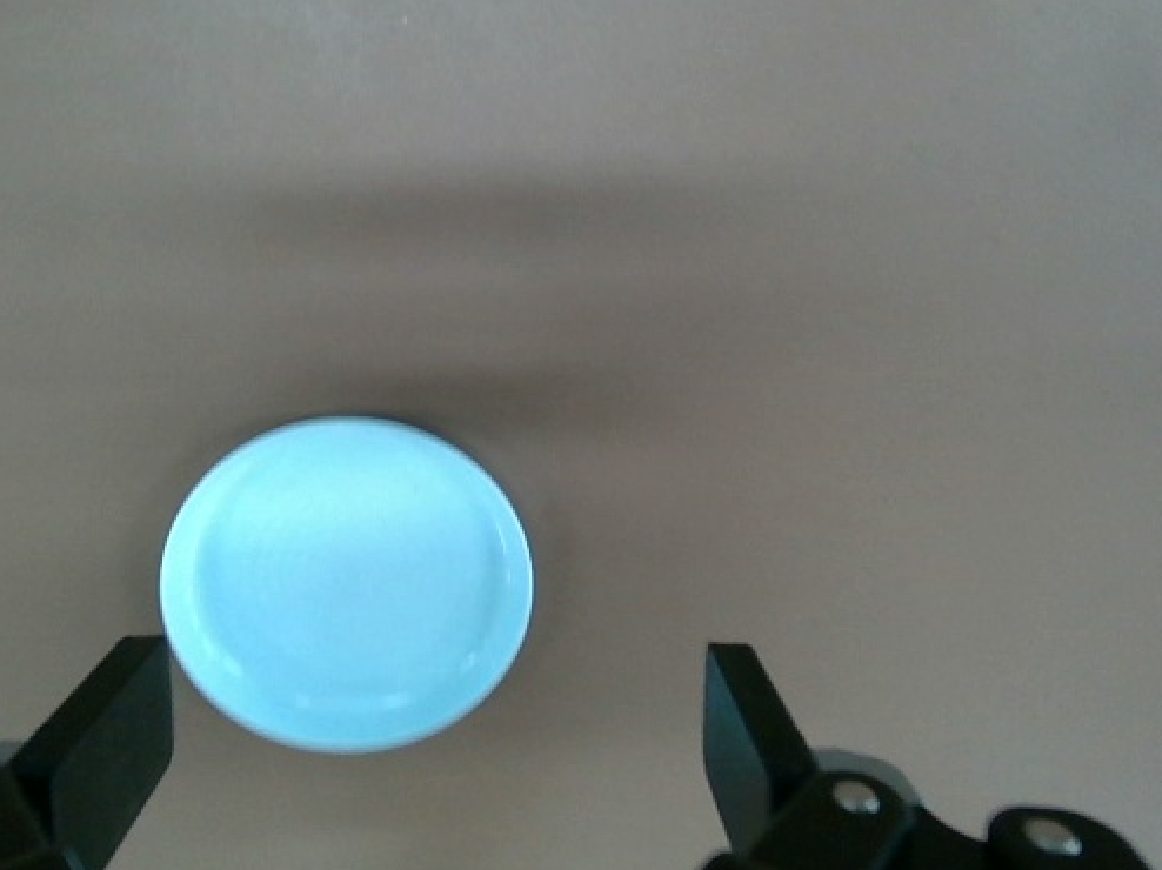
> Hey, how wide's the plate @ [346, 565]? I need it in inches.
7.4 inches
> Estimate the distance from the camera to the plate @ [346, 565]. I need it in inches.
18.5 inches
